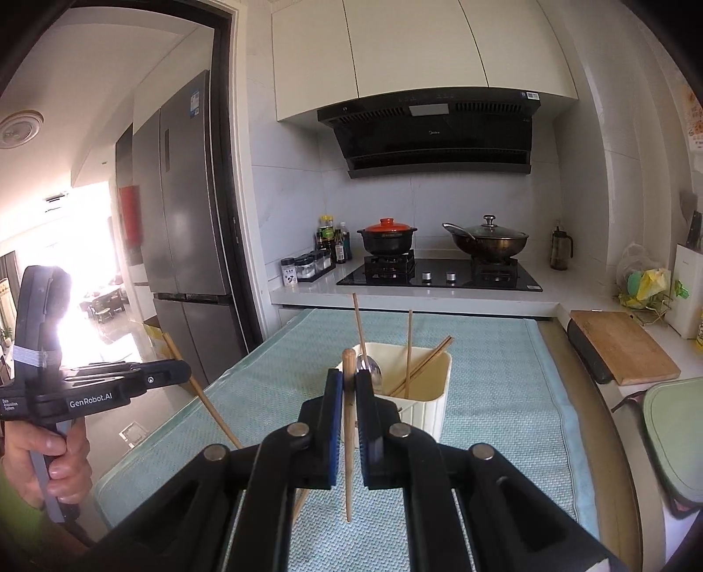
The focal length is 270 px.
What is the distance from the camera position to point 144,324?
65.13 inches

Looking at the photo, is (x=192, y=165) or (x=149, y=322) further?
(x=149, y=322)

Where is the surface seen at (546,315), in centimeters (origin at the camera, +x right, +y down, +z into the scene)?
(60.7, 3.3, 66.1)

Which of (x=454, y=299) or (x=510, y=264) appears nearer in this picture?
(x=454, y=299)

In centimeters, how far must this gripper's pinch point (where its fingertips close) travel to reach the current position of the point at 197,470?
8.7

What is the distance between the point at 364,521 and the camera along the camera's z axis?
0.261 meters

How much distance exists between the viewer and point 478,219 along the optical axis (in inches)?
45.46

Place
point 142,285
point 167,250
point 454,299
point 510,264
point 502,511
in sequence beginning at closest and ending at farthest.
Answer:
point 502,511 → point 454,299 → point 510,264 → point 167,250 → point 142,285

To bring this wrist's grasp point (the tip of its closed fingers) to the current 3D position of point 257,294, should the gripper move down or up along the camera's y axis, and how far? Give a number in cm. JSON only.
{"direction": "up", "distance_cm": 7.4}

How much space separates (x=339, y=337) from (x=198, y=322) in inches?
34.50

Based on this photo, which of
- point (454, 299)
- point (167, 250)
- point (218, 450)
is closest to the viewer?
point (218, 450)

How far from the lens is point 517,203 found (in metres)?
1.042

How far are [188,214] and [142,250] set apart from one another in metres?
0.650

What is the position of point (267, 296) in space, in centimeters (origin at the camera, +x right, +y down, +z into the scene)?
(-30.9, -3.0, 102.3)

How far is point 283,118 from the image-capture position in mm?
945

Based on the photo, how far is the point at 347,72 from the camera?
0.776 meters

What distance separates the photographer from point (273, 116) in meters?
0.930

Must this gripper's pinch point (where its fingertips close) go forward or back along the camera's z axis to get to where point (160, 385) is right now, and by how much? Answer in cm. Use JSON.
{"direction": "forward", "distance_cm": 3.8}

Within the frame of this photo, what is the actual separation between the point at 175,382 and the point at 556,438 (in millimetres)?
524

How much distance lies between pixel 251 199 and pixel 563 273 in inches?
51.26

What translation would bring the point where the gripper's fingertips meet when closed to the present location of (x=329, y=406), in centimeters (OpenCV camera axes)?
(-0.7, -0.2, -4.4)

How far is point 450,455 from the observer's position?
0.204 ft

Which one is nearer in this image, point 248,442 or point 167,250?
point 248,442

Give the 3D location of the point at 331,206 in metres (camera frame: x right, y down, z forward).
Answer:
(-0.083, -0.535, 1.406)

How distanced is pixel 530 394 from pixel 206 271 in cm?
121.5

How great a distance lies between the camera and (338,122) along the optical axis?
959 mm

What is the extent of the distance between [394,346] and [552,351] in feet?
1.474
